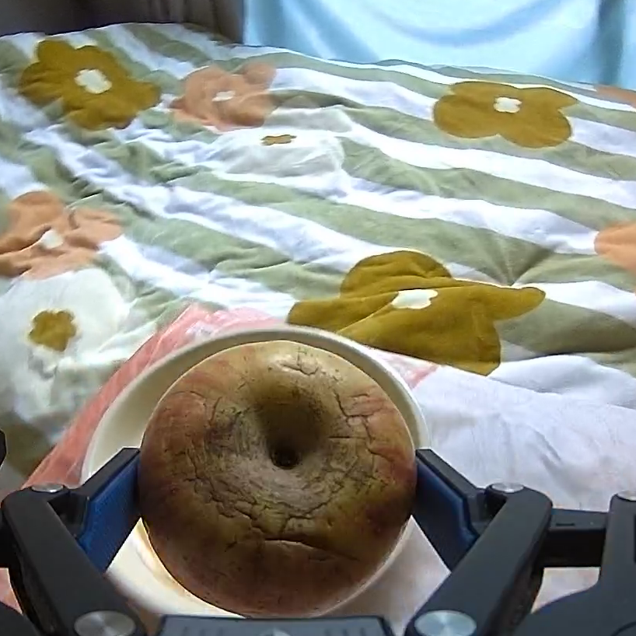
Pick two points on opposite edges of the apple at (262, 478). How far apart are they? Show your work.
Real size: about 5.8 cm
Opposite edges: (138, 478), (415, 478)
Apparent size = 415 - 138 = 277 px
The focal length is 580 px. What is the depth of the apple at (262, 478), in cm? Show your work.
Distance = focal length * real size / apparent size = 580 * 5.8 / 277 = 12.1 cm
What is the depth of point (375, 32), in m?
1.409
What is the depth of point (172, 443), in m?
0.117
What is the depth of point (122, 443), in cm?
34.9
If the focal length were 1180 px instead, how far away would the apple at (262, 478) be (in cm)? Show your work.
Distance = focal length * real size / apparent size = 1180 * 5.8 / 277 = 24.7 cm
